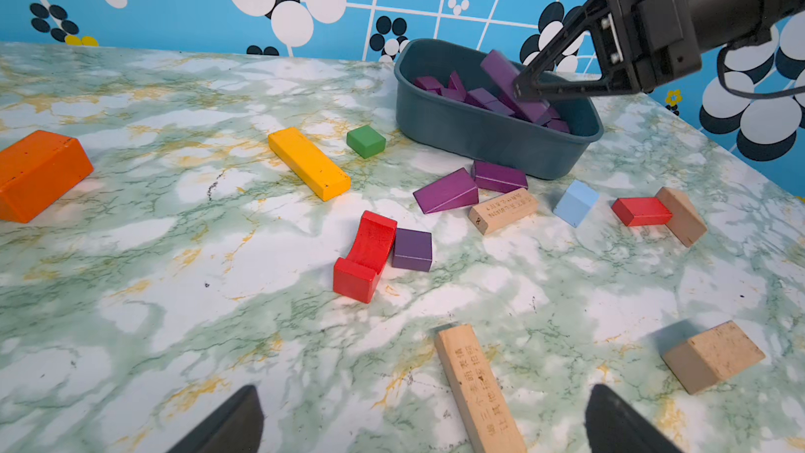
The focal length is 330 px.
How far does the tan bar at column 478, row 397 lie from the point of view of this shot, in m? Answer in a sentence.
The range from the camera to the tan bar at column 478, row 397 is 0.201m.
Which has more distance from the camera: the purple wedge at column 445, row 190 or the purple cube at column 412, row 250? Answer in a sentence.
In this photo, of the purple cube at column 412, row 250 and the purple wedge at column 445, row 190, the more distant one is the purple wedge.
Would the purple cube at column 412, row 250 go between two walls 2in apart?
yes
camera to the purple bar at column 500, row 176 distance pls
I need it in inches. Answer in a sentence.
In this image, the depth of the purple bar at column 500, row 176 is roughly 14.4in.
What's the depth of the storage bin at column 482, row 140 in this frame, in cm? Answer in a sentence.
Along the camera's viewing axis, the storage bin at column 482, row 140 is 36.9cm out.
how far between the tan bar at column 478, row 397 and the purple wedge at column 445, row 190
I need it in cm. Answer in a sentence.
The vector from the tan bar at column 478, row 397 to the purple wedge at column 445, row 190 has a length of 17.9cm.
